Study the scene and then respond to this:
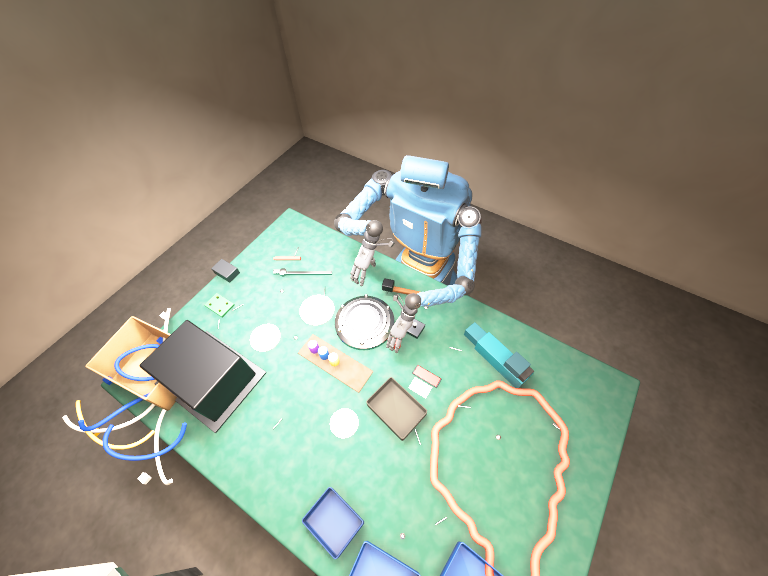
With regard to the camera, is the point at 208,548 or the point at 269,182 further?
the point at 269,182

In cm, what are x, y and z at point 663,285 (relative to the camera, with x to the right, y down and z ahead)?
(213.1, -1.9, 279.2)

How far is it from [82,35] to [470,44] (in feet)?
7.36

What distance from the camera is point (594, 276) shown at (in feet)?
9.35

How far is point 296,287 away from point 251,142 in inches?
80.83

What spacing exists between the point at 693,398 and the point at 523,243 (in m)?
1.52

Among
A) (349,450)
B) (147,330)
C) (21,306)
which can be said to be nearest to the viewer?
(349,450)

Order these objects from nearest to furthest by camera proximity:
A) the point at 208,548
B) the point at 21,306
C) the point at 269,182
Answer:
the point at 208,548 < the point at 21,306 < the point at 269,182

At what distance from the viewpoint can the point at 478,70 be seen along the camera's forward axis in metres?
2.42

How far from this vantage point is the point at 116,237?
2685 mm

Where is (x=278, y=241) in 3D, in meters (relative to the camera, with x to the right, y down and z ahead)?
(-0.619, -0.273, 2.149)

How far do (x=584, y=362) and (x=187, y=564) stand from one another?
2.27m

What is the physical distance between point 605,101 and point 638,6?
18.25 inches

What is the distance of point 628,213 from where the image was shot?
2.57 metres

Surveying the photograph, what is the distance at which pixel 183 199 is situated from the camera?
3.02 meters

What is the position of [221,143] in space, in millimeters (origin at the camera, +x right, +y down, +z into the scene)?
(-1369, -1217, 3085)

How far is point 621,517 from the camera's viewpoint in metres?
1.99

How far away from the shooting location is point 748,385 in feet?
7.76

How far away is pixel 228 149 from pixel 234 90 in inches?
18.49

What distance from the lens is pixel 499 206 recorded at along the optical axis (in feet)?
10.35

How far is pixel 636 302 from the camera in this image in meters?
2.72

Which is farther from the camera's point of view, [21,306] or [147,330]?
[21,306]

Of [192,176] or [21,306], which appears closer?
[21,306]
